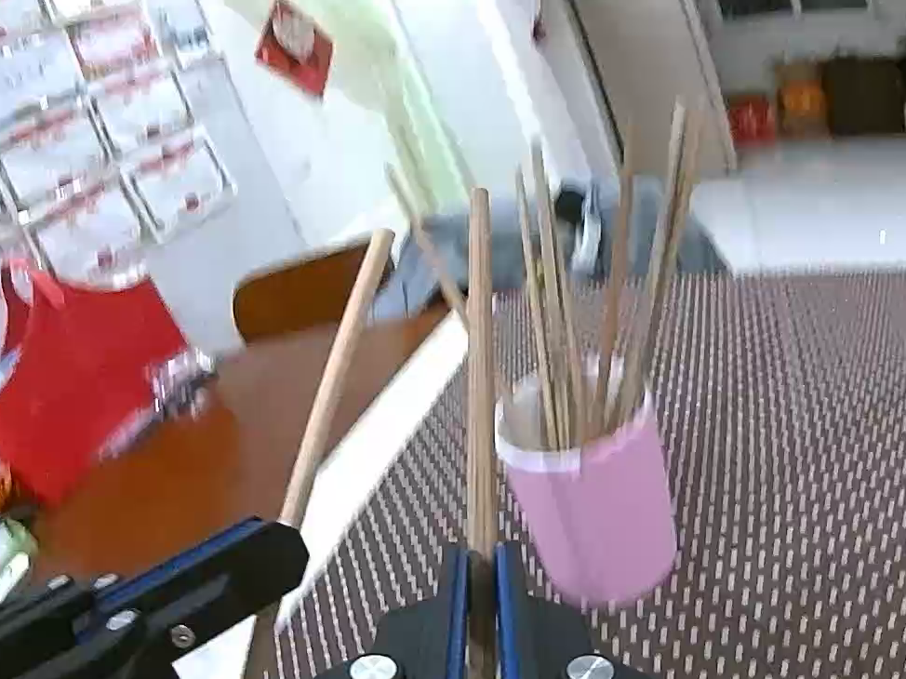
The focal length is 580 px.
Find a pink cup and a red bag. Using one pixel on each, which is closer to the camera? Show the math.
Pink cup: pixel (598, 507), depth ≈ 26.1 cm
Red bag: pixel (86, 347), depth ≈ 76.7 cm
Depths: 26.1 < 76.7
Answer: pink cup
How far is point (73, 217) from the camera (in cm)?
90.4
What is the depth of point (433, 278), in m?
0.80
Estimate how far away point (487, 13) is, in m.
1.80
